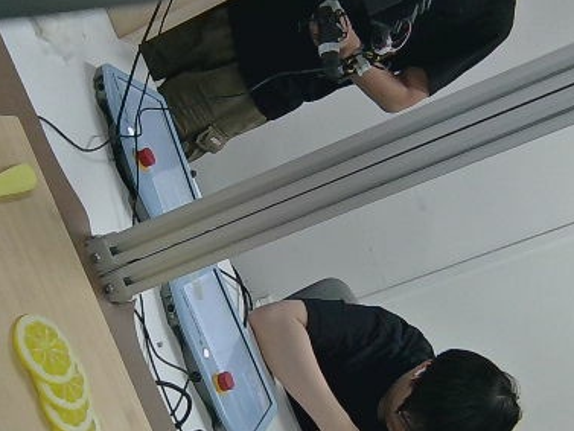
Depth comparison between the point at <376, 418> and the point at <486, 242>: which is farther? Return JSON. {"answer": "point at <486, 242>"}
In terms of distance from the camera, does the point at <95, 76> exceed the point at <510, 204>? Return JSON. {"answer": false}
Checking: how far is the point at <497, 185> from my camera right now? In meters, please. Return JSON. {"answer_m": 2.48}
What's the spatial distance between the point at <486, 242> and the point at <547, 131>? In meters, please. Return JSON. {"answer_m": 1.98}
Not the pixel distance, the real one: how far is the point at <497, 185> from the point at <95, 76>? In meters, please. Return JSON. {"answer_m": 1.71}
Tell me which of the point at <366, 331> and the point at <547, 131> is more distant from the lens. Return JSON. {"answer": "point at <366, 331>"}
